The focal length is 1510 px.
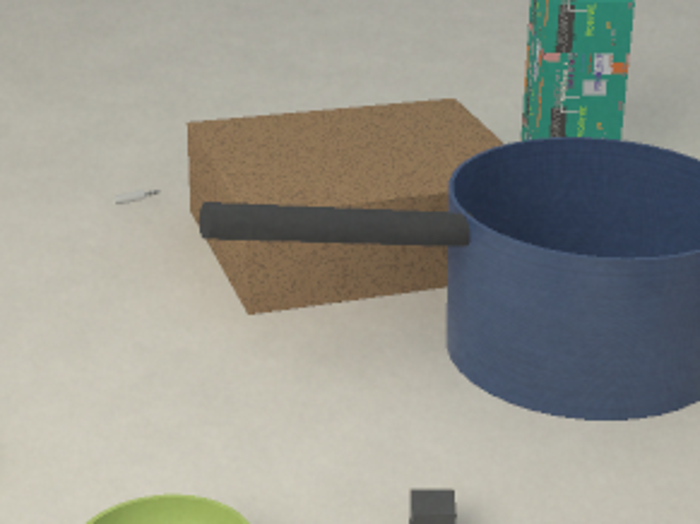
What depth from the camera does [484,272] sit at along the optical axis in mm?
939

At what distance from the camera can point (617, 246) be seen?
1094 millimetres

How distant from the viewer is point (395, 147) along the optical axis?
114.4 cm

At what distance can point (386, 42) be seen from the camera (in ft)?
5.32

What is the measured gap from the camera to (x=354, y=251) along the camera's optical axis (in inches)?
42.05

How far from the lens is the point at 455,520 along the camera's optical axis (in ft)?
2.67

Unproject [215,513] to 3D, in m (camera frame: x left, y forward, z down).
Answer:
(0.072, 0.813, 0.134)

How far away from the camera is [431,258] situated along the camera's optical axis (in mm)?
1091

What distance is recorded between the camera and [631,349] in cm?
91.9

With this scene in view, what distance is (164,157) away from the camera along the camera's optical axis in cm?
132.1
